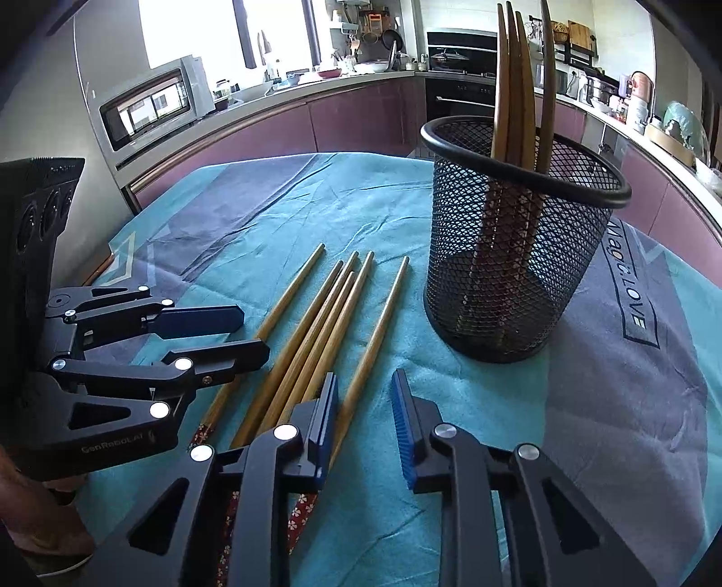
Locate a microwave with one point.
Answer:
(154,109)

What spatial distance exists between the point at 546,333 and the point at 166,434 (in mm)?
169

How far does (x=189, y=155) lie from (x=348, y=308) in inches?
27.34

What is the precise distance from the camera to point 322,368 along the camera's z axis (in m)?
0.134

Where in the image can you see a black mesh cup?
(510,271)

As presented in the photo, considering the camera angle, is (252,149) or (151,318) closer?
(151,318)

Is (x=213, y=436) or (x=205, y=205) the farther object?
(x=205, y=205)

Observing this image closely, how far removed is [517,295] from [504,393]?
0.051 m

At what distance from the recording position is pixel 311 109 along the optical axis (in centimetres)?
85.7

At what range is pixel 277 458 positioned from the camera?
0.066 m

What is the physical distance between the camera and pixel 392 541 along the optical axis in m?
0.083

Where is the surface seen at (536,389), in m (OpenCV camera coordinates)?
(0.086, 0.038, 0.115)

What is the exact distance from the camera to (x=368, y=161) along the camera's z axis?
0.283m

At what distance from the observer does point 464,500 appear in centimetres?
5.0

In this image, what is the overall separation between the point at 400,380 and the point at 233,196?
0.985 feet

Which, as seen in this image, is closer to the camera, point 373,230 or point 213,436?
point 213,436

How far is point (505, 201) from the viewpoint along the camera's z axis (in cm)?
7.2

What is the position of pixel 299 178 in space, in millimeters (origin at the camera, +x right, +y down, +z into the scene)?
(-72, -153, 285)

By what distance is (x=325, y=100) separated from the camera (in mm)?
903
